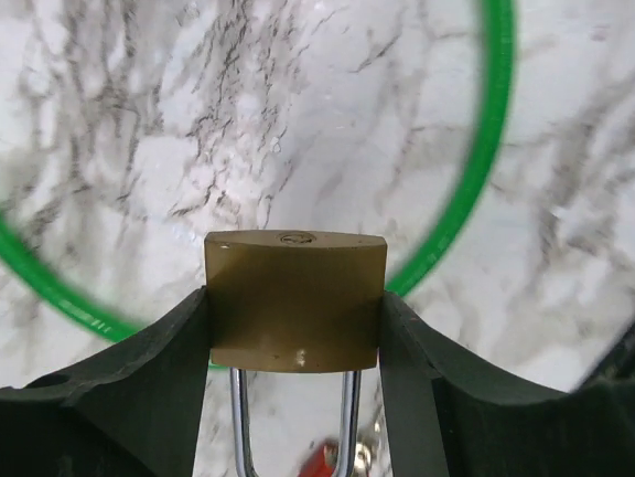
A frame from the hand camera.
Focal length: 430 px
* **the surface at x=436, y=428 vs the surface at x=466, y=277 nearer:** the surface at x=436, y=428
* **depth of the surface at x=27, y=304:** 9.1 inches
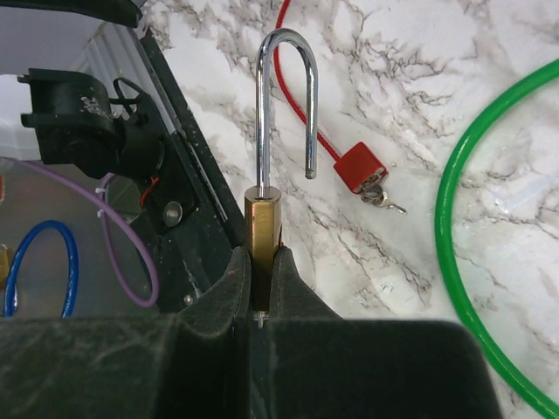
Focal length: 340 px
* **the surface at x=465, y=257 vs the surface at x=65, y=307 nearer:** the surface at x=465, y=257
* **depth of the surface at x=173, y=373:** 1.3 inches
